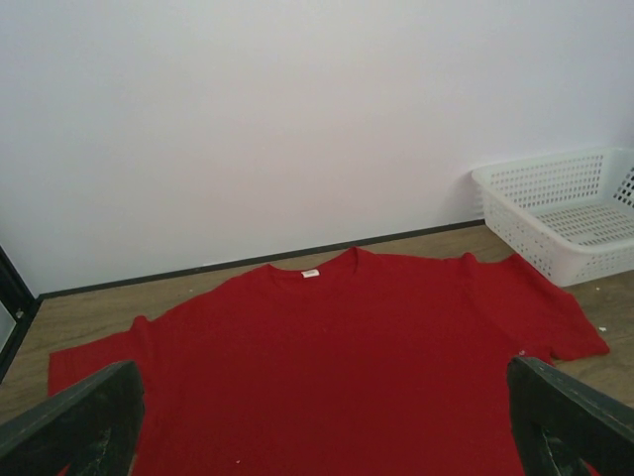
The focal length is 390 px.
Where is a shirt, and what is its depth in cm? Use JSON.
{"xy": [364, 367], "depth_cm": 48.7}
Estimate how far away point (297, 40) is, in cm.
53.1
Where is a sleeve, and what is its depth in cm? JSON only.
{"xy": [538, 314], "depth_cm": 54.4}
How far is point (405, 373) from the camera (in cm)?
47.6
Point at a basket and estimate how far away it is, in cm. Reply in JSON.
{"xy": [562, 208], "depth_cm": 76.4}
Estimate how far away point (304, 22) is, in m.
0.520
